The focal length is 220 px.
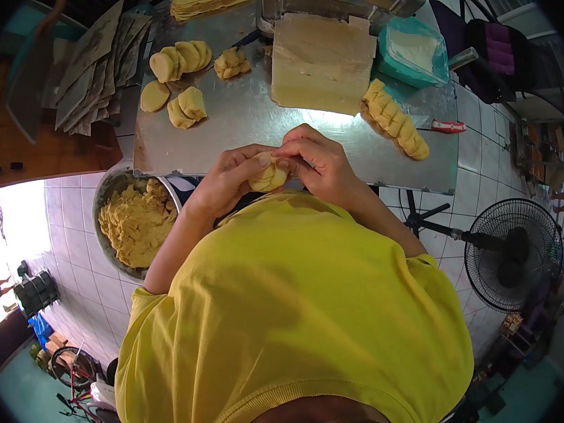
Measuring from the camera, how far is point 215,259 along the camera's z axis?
19.6 centimetres

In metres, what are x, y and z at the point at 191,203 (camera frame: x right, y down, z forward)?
(-0.113, -0.010, 0.253)

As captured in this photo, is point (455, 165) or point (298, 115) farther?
point (455, 165)

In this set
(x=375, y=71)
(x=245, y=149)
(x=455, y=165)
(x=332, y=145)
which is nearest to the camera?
(x=332, y=145)

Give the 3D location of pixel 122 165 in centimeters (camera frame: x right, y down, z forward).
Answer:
(-50.4, -14.8, 54.1)

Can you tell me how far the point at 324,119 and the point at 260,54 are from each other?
179mm

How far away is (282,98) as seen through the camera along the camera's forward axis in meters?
0.339

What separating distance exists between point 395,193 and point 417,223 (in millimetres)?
211

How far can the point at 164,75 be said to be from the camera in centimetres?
28.0

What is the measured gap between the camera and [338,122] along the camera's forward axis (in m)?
0.354

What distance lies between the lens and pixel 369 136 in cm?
35.9

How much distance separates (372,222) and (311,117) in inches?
8.19

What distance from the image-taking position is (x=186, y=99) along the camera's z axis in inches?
11.74

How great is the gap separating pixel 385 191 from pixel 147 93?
1034mm

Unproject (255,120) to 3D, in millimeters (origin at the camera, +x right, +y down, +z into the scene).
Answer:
(-45, -159, 351)

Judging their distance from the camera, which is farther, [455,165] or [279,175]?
[455,165]

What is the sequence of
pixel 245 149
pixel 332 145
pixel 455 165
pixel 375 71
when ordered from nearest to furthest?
pixel 332 145
pixel 245 149
pixel 375 71
pixel 455 165

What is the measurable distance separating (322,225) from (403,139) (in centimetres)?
25.7

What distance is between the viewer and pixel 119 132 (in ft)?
2.872

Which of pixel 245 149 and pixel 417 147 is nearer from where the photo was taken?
pixel 245 149

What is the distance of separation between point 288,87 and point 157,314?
375mm

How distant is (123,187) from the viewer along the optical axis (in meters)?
0.615

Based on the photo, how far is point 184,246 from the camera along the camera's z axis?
10.74 inches
